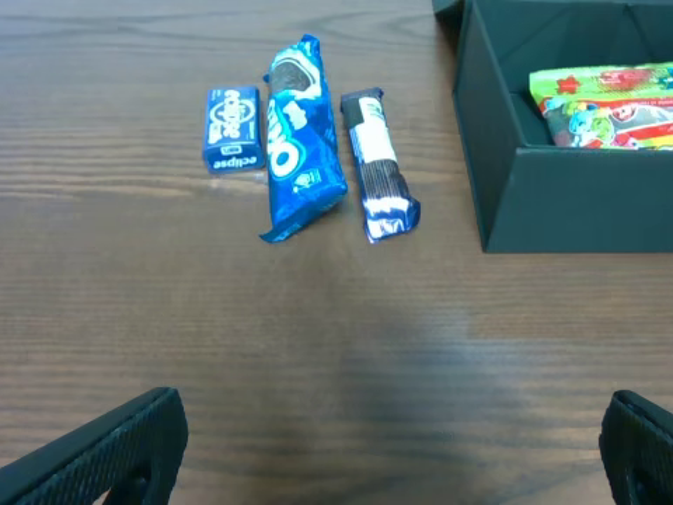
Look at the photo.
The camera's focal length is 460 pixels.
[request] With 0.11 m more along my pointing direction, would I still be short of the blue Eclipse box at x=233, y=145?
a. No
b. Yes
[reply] b.
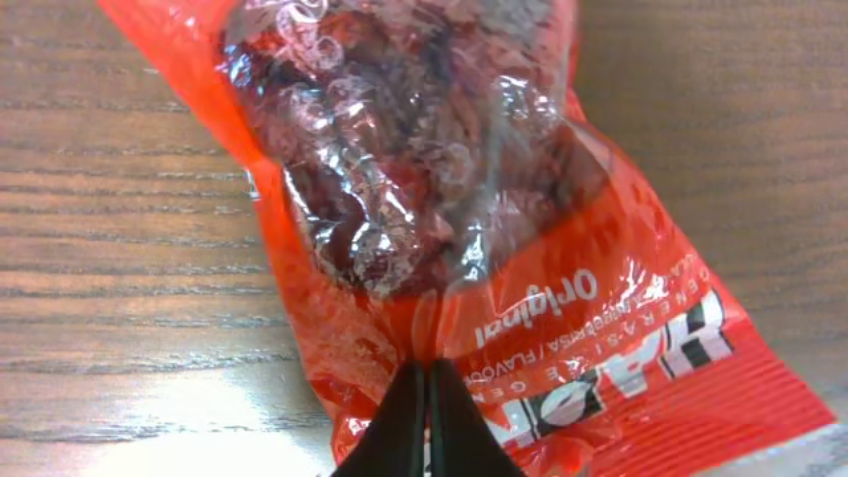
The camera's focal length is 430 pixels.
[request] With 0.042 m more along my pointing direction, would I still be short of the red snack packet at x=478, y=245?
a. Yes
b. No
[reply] b.
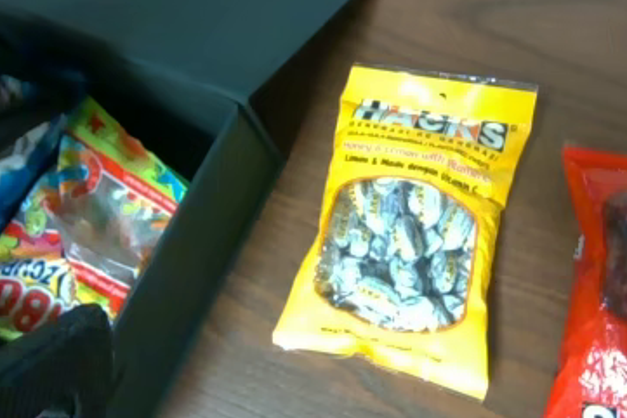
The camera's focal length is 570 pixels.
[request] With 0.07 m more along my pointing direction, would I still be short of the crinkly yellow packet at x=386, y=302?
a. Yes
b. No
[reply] a.
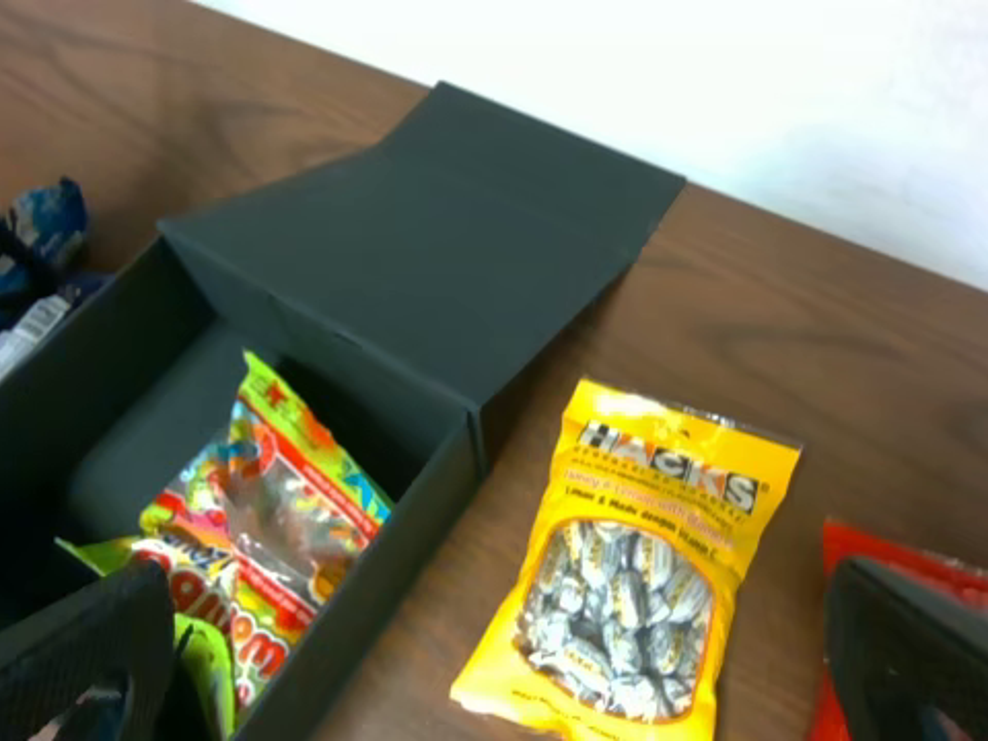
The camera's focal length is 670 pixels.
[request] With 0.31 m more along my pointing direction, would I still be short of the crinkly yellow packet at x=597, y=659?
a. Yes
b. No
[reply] b.
